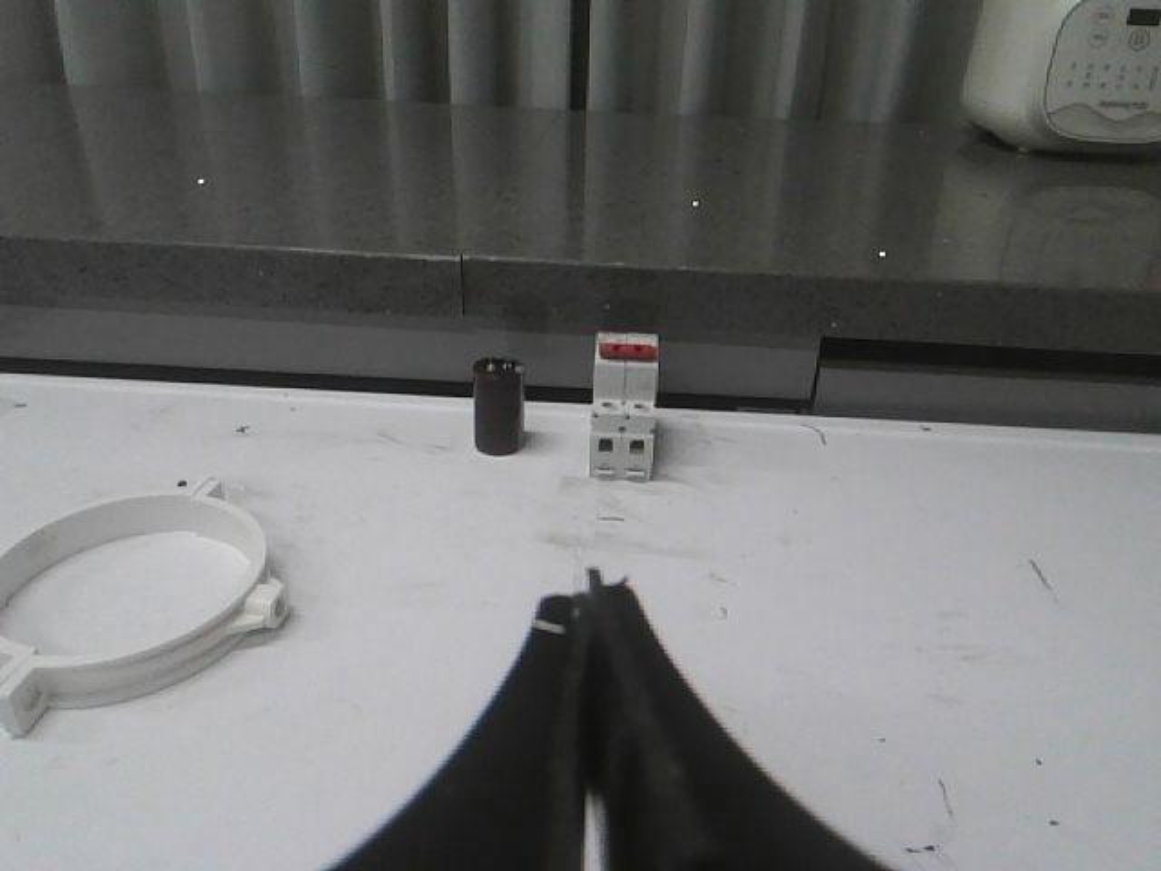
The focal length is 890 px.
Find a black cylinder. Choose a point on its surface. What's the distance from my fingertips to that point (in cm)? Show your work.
Where the fingertips would meet: at (597, 659), depth ~ 11.7 cm
Black cylinder: at (496, 403), depth ~ 50.8 cm
Ahead = object depth - fingertip depth = 50.8 - 11.7 = 39.1 cm
Right of the fingertips ~ -4.8 cm
Down from the fingertips ~ -3.8 cm
Straight-line distance = sqrt(ahead**2 + right**2 + down**2) = sqrt(39.1**2 + (-4.8)**2 + (-3.8)**2) = 39.6 cm
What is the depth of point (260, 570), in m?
0.39
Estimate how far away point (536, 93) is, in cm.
113.2
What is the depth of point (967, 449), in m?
0.55
